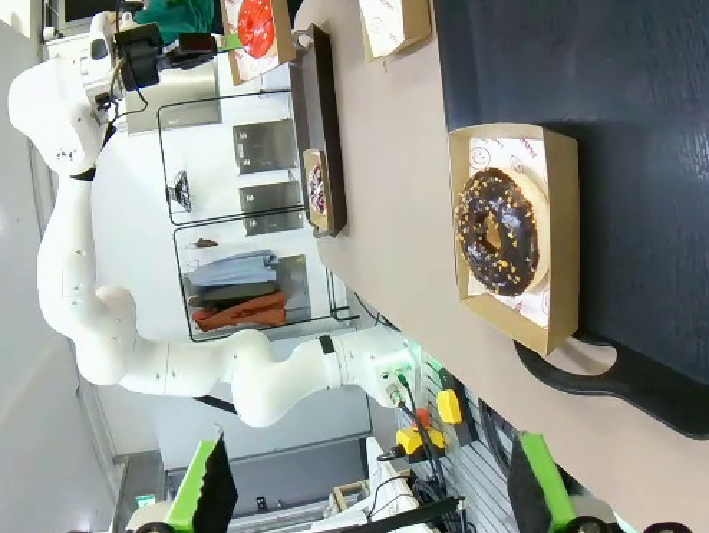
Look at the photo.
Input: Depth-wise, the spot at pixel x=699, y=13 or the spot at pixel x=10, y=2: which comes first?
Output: spot at pixel x=699, y=13
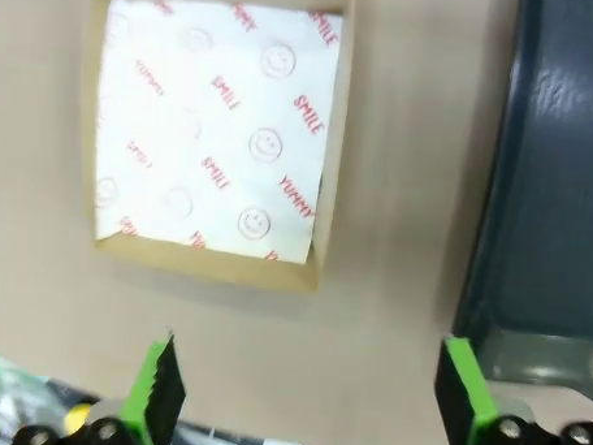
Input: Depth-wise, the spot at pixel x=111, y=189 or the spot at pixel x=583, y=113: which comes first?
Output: spot at pixel x=583, y=113
